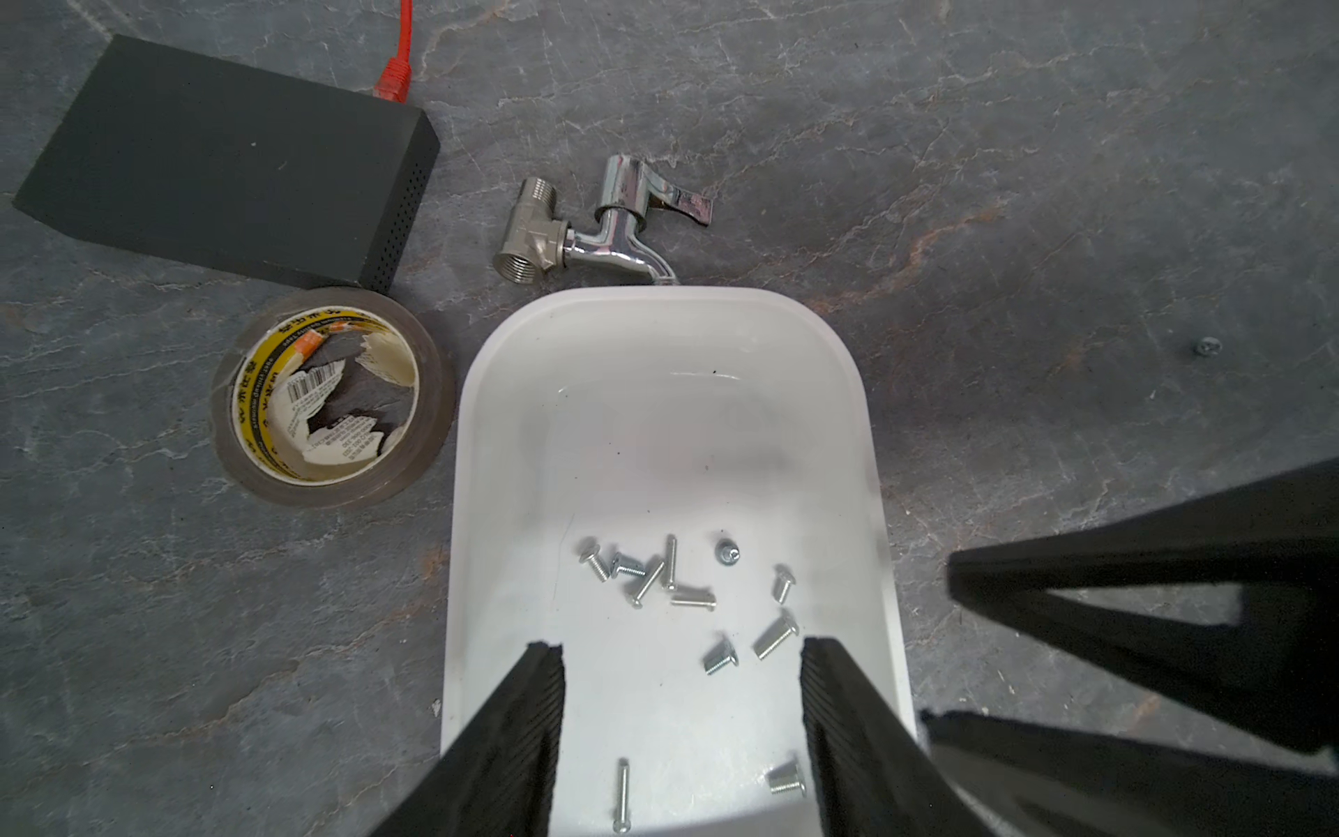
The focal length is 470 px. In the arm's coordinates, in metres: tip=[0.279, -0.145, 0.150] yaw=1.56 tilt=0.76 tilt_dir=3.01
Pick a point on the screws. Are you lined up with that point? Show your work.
Screws: at (671, 580)
Where the gripper would land if lowered vertically: (643, 601)
Offset right in the image ≈ 0.013 m
Offset up in the image ≈ 0.009 m
Image right, in the arm's axes = (cos(yaw), sin(yaw)) = (cos(1.56), sin(1.56)) = (0.011, 1.000)
Image up, in the arm's axes = (-sin(yaw), cos(yaw)) = (-1.000, 0.011)
Move = offset right × image right + offset up × image up = 0.013 × (0.011, 1.000) + 0.009 × (-1.000, 0.011) = (-0.009, 0.013) m
Goal = tip + move = (0.279, -0.145) + (-0.009, 0.013) = (0.270, -0.132) m
Distance to move = √((-0.009)² + 0.013²) = 0.016 m
Lined up (within 0.02 m)? 0.016 < 0.02, so yes
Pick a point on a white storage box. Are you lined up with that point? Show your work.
White storage box: at (653, 434)
Where the gripper would land if lowered vertically: (643, 601)
Offset right in the image ≈ 0.004 m
Offset up in the image ≈ 0.077 m
Image right, in the arm's axes = (cos(yaw), sin(yaw)) = (cos(1.56), sin(1.56)) = (0.011, 1.000)
Image up, in the arm's axes = (-sin(yaw), cos(yaw)) = (-1.000, 0.011)
Move = offset right × image right + offset up × image up = 0.004 × (0.011, 1.000) + 0.077 × (-1.000, 0.011) = (-0.077, 0.005) m
Goal = tip + move = (0.279, -0.145) + (-0.077, 0.005) = (0.202, -0.140) m
Distance to move = √((-0.077)² + 0.005²) = 0.077 m
Lined up (within 0.02 m)? 0.077 ≥ 0.02, so no
